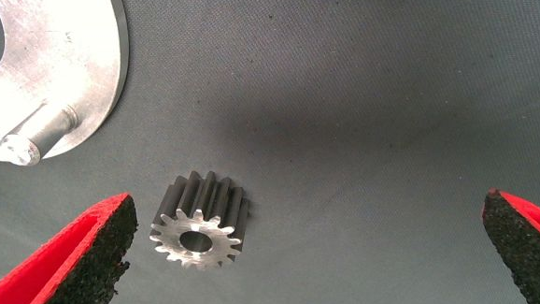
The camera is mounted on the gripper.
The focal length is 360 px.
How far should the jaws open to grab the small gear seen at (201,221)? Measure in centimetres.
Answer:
4 cm
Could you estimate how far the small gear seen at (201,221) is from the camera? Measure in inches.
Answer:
6 in
